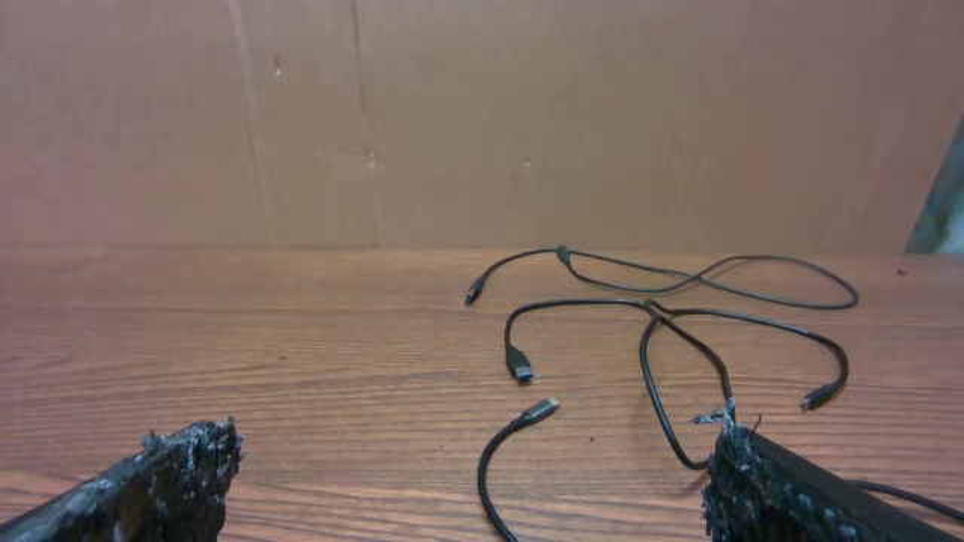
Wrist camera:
How far is the silver-tipped plug located at (538, 410) from the end of the gripper fingers?
Approximately 275 millimeters.
